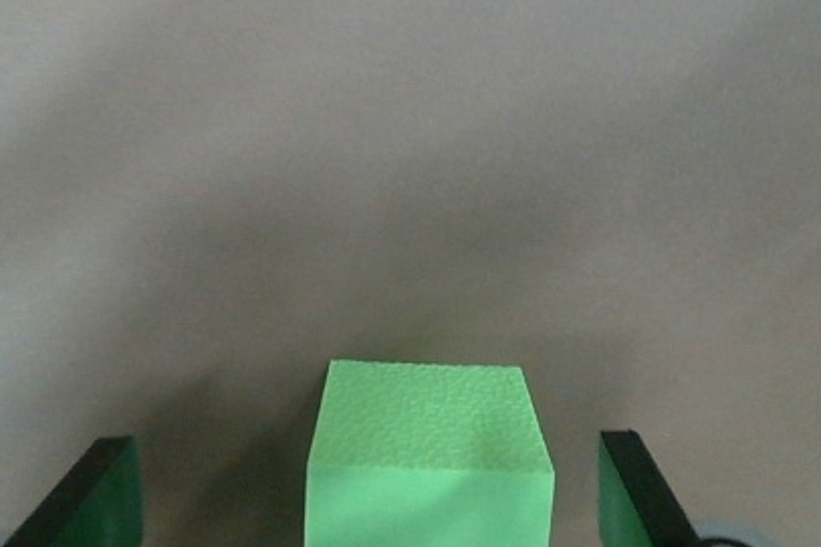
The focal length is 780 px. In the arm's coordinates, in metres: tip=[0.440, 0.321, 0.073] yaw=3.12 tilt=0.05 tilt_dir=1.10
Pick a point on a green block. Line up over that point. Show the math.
Green block: at (428, 485)
Going straight down, the gripper lands at: (390, 315)
Error right in the picture ~ 0.011 m
Error up in the picture ~ -0.016 m
Picture right, in the arm's axes = (cos(yaw), sin(yaw)) = (cos(3.12), sin(3.12)) = (-1.000, 0.022)
Picture up, in the arm's axes = (-sin(yaw), cos(yaw)) = (-0.022, -1.000)
Move = error right * picture right + error up * picture up = 0.011 * (-1.000, 0.022) + (-0.016) * (-0.022, -1.000) = (-0.011, 0.016) m
New position = tip + move = (0.440, 0.321) + (-0.011, 0.016) = (0.429, 0.337) m
Distance to move = sqrt((-0.011)**2 + 0.016**2) = 0.019 m
Lined up to begin with (within 0.02 m)? 0.019 < 0.02, so yes
